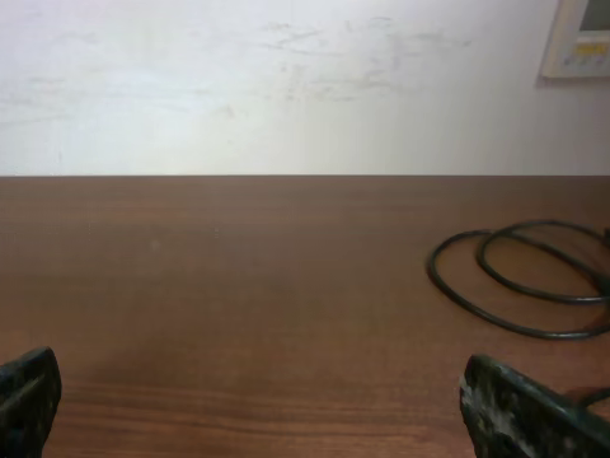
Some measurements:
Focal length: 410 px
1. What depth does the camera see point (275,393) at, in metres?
Approx. 0.288 metres.
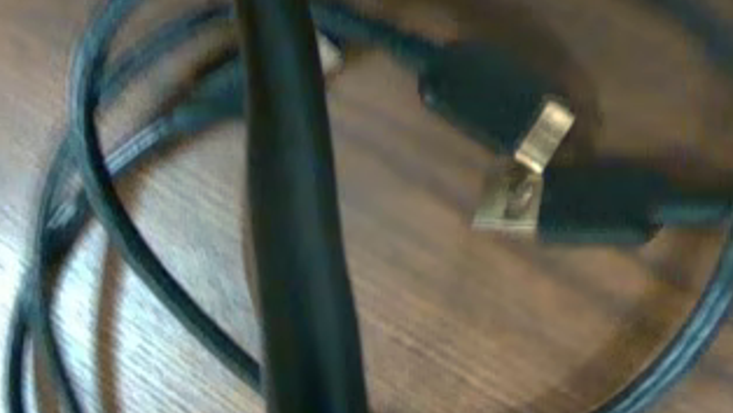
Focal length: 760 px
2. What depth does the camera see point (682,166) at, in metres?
Approx. 0.138 metres.
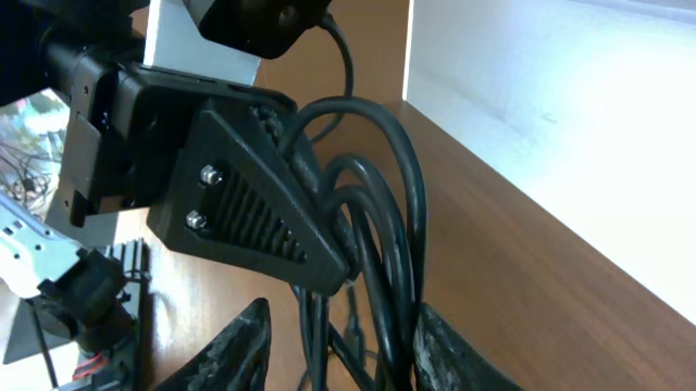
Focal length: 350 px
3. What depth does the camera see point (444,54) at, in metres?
Approx. 0.895 metres.
